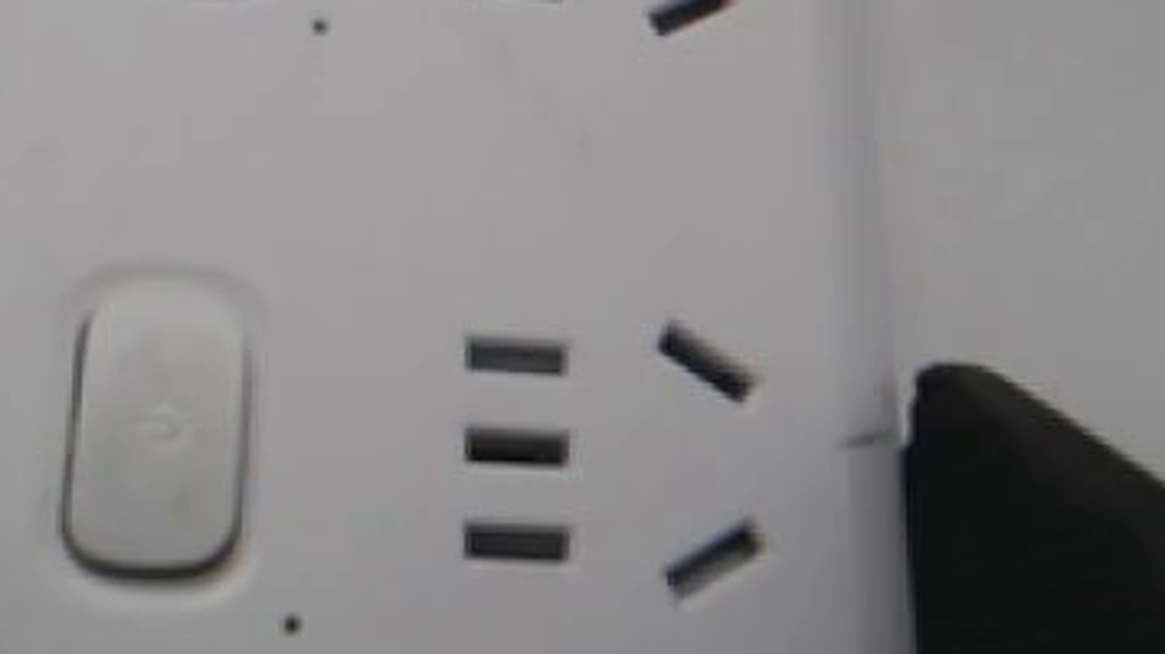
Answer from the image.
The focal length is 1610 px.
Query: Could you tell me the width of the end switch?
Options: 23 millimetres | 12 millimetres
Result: 12 millimetres
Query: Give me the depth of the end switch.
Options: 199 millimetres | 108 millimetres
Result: 108 millimetres
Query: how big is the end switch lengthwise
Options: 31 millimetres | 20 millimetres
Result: 20 millimetres
